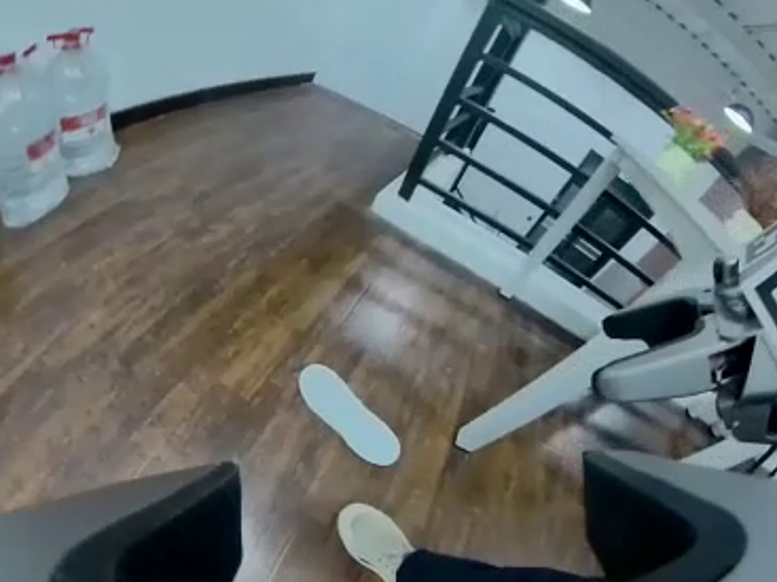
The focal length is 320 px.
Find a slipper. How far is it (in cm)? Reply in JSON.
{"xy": [350, 415], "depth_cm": 82.5}
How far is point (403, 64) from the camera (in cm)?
230.3
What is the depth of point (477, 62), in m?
0.991
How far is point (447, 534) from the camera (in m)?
0.713
